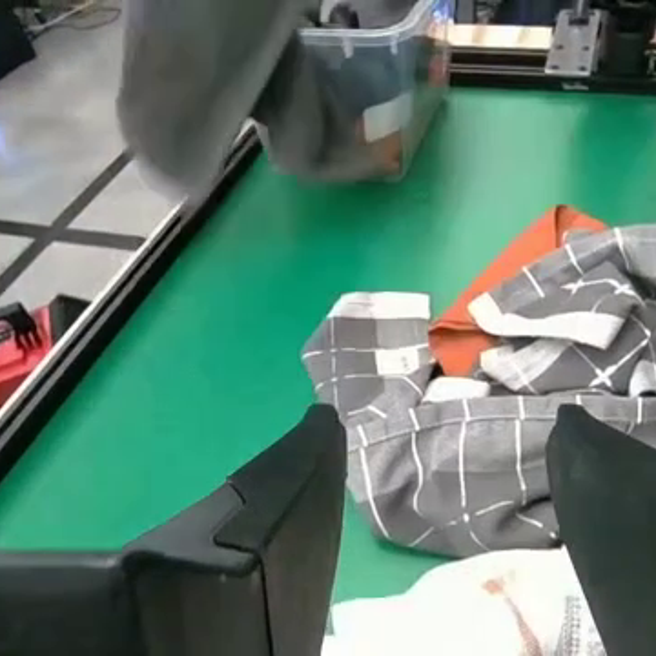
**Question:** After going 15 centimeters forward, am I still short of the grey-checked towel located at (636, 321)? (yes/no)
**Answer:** yes

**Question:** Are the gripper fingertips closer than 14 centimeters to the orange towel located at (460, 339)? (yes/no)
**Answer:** no

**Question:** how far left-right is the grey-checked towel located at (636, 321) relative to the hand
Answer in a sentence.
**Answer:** I'd say 12.6 centimeters right.

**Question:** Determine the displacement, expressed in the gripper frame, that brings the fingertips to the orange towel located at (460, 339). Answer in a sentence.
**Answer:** It's 3.6 centimeters right, 8.4 centimeters down and 27.6 centimeters forward.

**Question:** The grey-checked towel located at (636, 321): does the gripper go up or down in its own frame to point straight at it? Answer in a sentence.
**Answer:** Go down.

